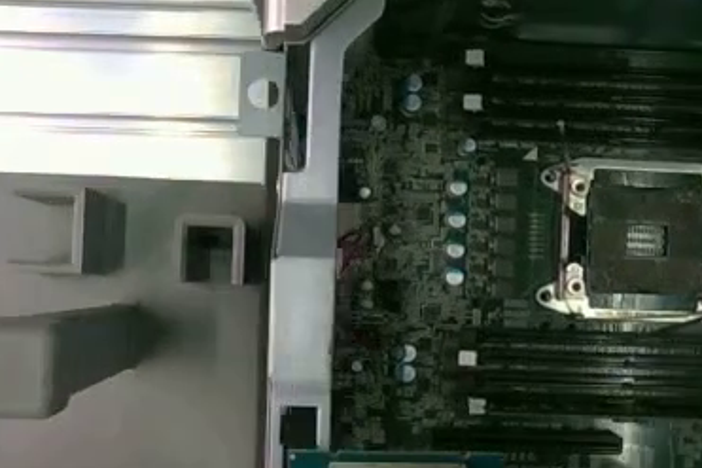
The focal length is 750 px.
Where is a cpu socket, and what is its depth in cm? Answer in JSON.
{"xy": [644, 249], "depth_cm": 35.2}
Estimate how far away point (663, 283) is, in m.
0.35
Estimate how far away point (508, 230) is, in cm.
34.7
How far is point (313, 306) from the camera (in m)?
0.20
